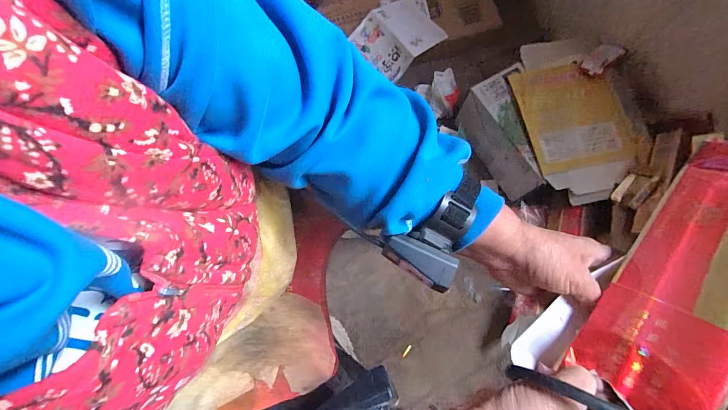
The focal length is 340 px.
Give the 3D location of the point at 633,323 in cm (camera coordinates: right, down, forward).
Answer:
(22.0, 9.7, 27.7)

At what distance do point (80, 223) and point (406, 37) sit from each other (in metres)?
0.878

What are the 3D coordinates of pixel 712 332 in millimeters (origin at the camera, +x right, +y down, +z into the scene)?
(256, 93, 249)

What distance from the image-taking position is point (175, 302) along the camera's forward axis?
203 mm

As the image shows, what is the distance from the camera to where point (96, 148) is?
0.147 metres

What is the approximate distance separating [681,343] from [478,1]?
960mm

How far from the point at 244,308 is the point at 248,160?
7.68 inches

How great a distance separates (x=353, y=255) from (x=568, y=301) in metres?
0.564

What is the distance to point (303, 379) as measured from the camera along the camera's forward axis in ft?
1.275

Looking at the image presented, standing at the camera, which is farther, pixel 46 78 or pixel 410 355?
pixel 410 355

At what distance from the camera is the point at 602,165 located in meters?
0.727

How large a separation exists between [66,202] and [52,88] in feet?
0.190

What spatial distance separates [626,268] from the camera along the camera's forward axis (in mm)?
301

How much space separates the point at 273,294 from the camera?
410 mm

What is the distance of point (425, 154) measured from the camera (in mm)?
288

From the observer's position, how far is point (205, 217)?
23.3 centimetres

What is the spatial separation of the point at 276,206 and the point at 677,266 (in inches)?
15.39

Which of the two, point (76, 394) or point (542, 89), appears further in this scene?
point (542, 89)

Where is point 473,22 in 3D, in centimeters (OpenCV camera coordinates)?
(30.8, -51.4, 95.7)

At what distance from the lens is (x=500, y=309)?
0.802 m

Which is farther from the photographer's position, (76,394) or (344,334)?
(344,334)

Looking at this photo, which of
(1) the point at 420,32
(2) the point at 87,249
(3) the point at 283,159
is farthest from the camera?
(1) the point at 420,32

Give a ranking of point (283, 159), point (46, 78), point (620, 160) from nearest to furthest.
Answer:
point (46, 78), point (283, 159), point (620, 160)
